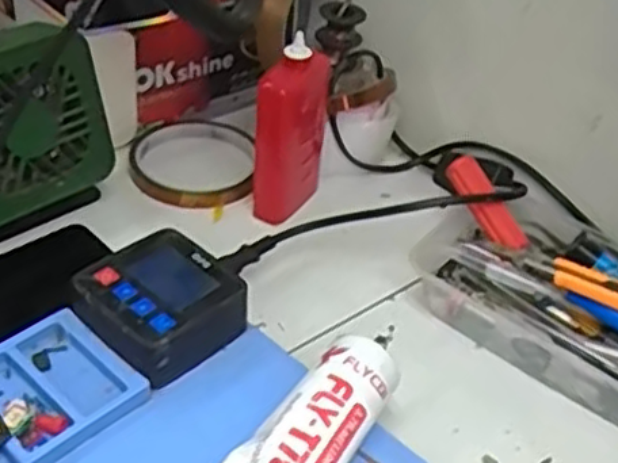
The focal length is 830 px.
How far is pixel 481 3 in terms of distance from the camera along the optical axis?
0.536m

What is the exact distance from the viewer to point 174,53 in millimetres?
567

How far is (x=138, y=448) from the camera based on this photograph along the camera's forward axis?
1.263ft

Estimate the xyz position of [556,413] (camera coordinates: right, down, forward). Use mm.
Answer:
(131, 97, 439)

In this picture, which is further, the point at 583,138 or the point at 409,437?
the point at 583,138

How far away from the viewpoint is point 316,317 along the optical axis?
1.556ft

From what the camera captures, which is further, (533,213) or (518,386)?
(533,213)

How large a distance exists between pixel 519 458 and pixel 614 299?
0.326 ft

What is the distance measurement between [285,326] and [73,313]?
11.5cm

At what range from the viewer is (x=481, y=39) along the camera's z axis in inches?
21.50

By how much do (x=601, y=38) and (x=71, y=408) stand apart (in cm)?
36.7

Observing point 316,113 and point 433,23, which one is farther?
point 433,23

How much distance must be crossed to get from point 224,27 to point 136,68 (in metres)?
0.071

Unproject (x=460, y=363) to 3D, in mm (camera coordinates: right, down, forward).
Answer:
(84, 73, 459)

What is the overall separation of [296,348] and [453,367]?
8.7 centimetres

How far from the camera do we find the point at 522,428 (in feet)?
1.405

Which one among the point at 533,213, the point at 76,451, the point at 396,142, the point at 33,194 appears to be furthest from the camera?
the point at 396,142

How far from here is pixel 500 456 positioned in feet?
1.349

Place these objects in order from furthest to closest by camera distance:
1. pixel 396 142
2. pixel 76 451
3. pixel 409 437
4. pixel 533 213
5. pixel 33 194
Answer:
1. pixel 396 142
2. pixel 533 213
3. pixel 33 194
4. pixel 409 437
5. pixel 76 451

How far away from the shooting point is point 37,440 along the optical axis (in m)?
0.375

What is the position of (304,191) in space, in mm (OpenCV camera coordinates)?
(-3, -26, 546)

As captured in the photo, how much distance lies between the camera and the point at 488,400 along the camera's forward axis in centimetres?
44.2

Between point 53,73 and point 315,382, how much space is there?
237 mm
